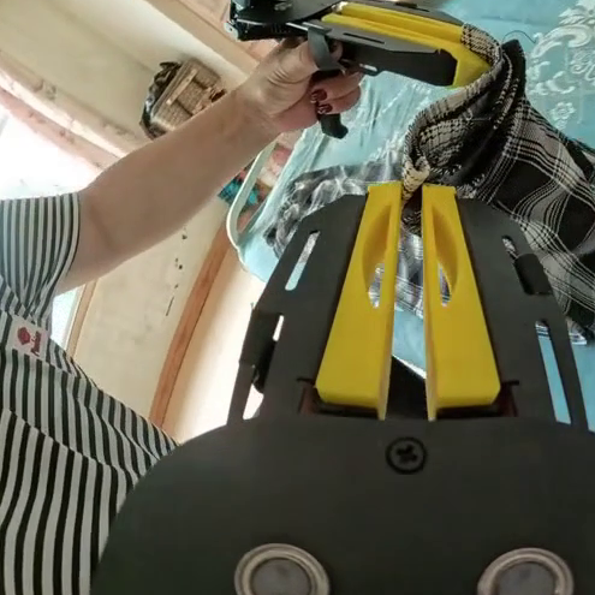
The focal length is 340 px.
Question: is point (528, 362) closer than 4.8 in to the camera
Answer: Yes

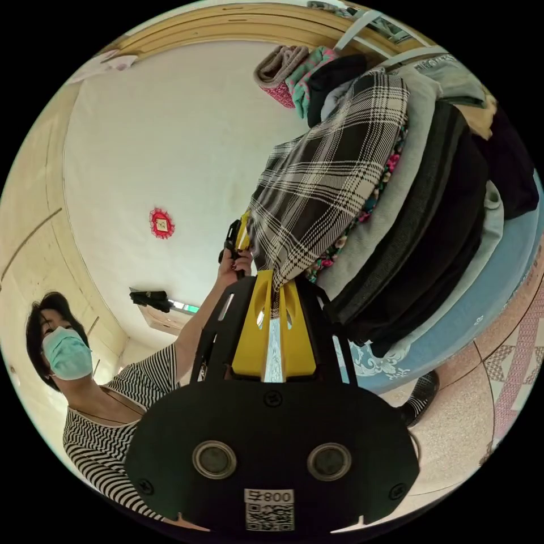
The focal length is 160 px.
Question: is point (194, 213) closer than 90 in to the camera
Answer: Yes

